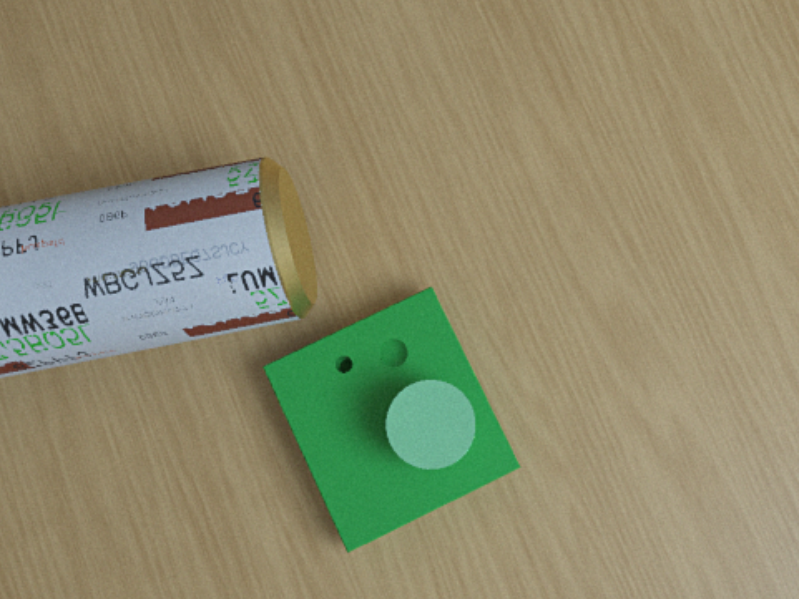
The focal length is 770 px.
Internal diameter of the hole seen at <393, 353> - 1.0 cm
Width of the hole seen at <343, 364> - 0.6 cm
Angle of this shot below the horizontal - 77 deg
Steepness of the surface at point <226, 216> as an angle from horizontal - 2 deg
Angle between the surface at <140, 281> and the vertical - 62 deg
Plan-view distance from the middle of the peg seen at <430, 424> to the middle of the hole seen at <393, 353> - 2.8 cm
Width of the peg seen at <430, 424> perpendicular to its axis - 2.8 cm
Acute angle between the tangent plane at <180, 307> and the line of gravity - 39 deg
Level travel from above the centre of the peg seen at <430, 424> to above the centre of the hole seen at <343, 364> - 3.7 cm
